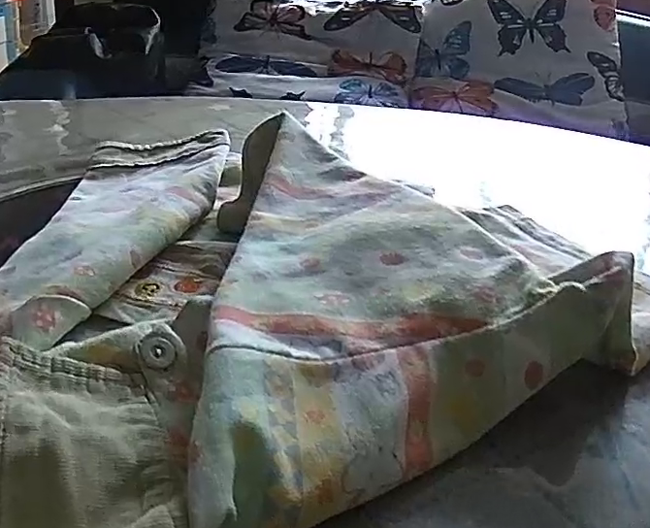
greater camera distance (point (487, 92), point (361, 494)):
point (487, 92)
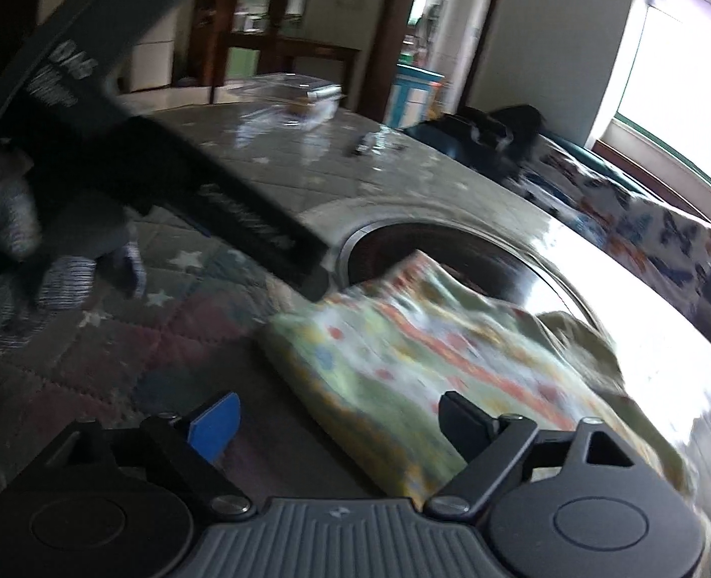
greater camera distance (point (97, 372), point (69, 249)):
point (97, 372)
